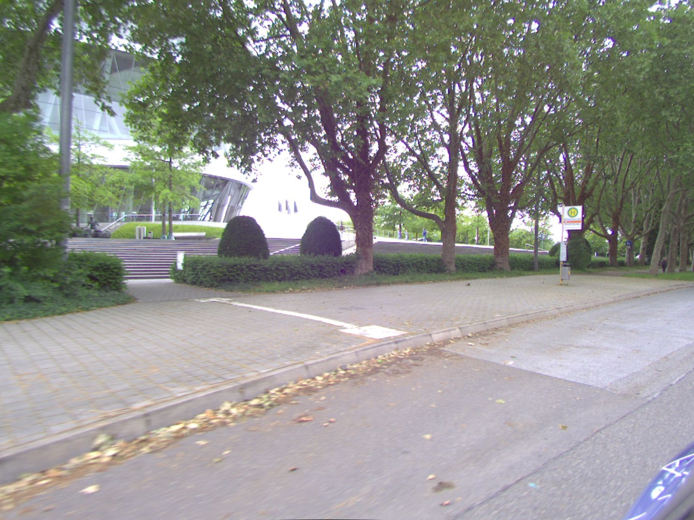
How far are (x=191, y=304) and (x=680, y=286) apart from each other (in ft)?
76.8

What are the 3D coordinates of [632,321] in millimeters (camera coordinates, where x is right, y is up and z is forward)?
(6621, -1378, 10296)

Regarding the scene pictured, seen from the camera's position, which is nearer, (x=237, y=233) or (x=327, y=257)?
(x=237, y=233)

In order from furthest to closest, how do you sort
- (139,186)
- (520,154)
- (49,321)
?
(520,154), (139,186), (49,321)

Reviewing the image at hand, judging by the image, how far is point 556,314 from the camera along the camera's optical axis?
11.0 meters

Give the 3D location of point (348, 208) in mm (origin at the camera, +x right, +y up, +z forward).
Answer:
(29, 2142, 18504)

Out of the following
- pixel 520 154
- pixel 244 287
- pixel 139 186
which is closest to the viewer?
pixel 244 287

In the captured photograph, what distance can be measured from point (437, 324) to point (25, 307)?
7.71 m

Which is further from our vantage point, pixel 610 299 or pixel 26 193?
pixel 610 299

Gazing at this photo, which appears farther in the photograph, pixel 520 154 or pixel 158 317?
pixel 520 154

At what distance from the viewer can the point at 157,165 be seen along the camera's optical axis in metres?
34.6

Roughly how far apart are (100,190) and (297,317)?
3574 cm

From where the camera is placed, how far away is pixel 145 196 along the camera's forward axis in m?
33.4

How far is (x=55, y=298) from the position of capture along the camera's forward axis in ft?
29.1

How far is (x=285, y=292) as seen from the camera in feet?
43.6

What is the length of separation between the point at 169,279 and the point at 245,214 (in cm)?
413

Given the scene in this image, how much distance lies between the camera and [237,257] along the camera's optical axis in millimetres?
14987

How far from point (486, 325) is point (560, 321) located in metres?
2.38

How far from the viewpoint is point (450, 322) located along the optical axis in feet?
27.3

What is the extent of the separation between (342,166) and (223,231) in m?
5.97

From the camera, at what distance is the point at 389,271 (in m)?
20.9

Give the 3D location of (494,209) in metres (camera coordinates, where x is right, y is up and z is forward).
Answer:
(10.08, 3.30, 29.83)

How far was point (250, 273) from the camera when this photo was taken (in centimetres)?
1514
